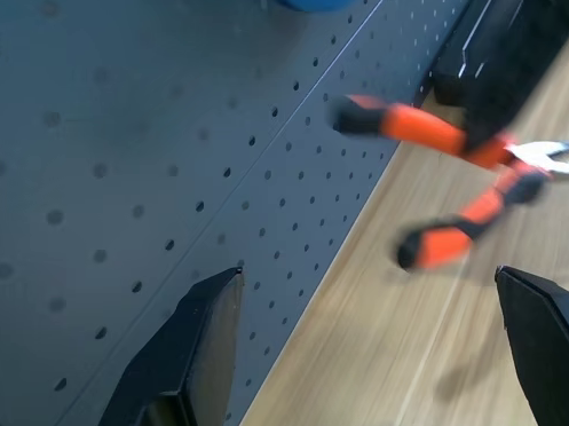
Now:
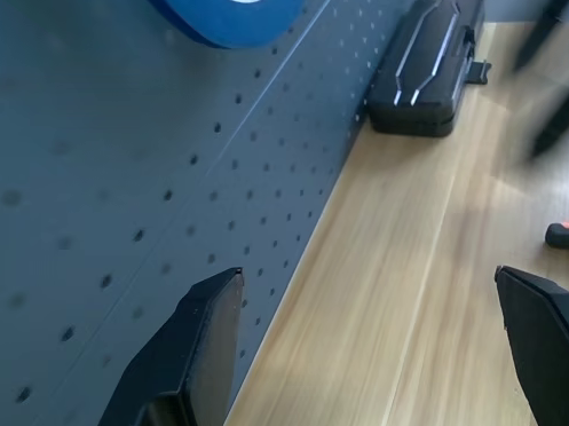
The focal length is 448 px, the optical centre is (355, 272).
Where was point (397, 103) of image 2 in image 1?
[461, 76]
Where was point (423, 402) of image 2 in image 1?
[459, 348]
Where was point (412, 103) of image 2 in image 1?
[476, 76]
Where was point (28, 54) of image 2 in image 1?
[162, 18]
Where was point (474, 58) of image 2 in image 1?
hidden
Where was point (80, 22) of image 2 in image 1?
out of view
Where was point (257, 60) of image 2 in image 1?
[333, 29]
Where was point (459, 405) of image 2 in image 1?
[492, 354]
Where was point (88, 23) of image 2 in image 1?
out of view
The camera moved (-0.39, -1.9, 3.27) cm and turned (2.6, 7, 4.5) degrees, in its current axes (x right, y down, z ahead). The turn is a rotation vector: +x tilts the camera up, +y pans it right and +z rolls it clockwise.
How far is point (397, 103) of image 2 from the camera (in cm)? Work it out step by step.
In image 1: (461, 76)
Lens distortion: small
Corrected for the turn = (461, 76) rotated by (-2.6, -7, -4.5) degrees = (389, 98)
Parallax in x = 389 - 397 = -8 px, too small to triangulate
Depth by eye: about 40.4 cm
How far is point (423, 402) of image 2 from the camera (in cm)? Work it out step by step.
In image 1: (459, 348)
Lens distortion: small
Corrected for the turn = (459, 348) rotated by (-2.6, -7, -4.5) degrees = (410, 361)
Parallax in y = 361 - 402 = -41 px
Pixels from centre = 361 - 272 = 89 px
Depth = (focal length * move down - pixels from centre * move ahead) / parallax = (448 * (-1.9) - 89 * 3.27) / (-41) = (-851.2 - 291.03) / (-41) = -1142.23 / (-41) = 27.9 cm
